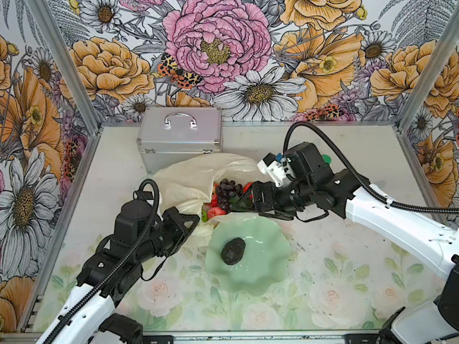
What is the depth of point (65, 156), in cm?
108.6
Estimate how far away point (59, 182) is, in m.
1.044
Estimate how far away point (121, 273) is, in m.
0.543
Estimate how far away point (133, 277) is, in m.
0.568
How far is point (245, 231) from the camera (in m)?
0.921
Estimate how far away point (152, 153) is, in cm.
101.1
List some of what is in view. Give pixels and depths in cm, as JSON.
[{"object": "silver metal case", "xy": [167, 135], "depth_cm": 100.9}]
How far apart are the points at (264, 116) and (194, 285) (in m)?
0.684
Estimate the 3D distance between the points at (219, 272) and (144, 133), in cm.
47.3
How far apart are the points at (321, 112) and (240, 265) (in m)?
0.682
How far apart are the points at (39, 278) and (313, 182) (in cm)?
81.9
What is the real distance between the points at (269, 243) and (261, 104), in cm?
53.7
